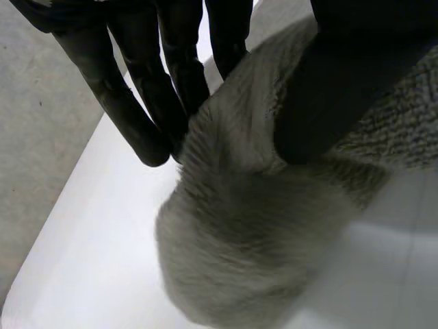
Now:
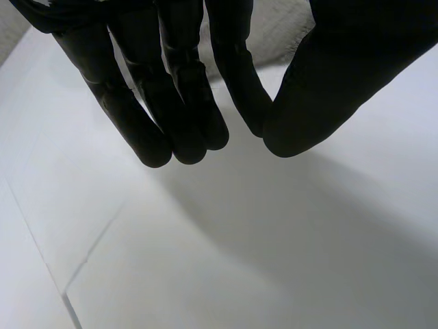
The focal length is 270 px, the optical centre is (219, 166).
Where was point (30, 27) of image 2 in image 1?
[72, 170]
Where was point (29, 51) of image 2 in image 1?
[73, 197]
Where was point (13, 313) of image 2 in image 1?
out of view
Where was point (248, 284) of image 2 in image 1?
out of view
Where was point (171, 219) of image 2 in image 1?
out of view
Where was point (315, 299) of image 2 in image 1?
out of view
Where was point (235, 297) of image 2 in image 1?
out of view
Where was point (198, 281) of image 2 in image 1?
out of view
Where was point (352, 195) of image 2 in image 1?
out of view
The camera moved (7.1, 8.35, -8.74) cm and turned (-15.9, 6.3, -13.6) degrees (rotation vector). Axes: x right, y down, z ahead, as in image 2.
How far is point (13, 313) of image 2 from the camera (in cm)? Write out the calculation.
In image 1: out of view, so can't triangulate
Depth by eye ≈ 24.1 cm
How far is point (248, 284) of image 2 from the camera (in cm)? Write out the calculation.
In image 1: out of view, so can't triangulate
Depth by eye ≈ 16.4 cm
